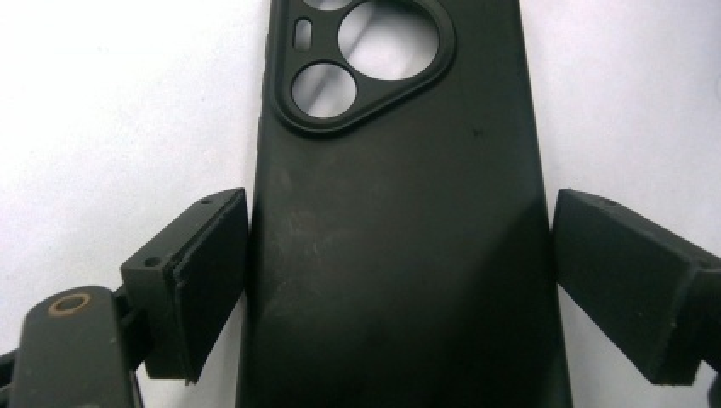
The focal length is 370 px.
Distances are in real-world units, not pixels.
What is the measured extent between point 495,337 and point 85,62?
14.3 cm

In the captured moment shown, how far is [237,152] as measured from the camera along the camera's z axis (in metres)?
0.109

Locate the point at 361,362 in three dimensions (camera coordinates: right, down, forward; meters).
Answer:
(0.000, 0.034, 0.079)

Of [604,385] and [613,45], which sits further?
[613,45]

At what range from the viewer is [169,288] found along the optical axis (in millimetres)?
60

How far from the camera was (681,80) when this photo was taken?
12.0 cm

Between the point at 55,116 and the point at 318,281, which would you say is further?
the point at 55,116

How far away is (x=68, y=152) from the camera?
10.8cm

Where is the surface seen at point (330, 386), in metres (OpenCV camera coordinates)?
(-0.006, 0.039, 0.078)

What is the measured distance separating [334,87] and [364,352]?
0.074m

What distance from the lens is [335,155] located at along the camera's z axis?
90 mm

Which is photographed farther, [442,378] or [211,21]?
[211,21]

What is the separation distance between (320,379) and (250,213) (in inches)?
1.81

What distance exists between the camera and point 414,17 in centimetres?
12.2

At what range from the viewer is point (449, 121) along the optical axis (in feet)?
0.318

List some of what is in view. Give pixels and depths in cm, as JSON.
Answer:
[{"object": "black case", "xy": [400, 237], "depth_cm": 8.6}]

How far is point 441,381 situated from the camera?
0.256ft

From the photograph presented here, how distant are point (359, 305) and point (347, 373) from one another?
1.4cm
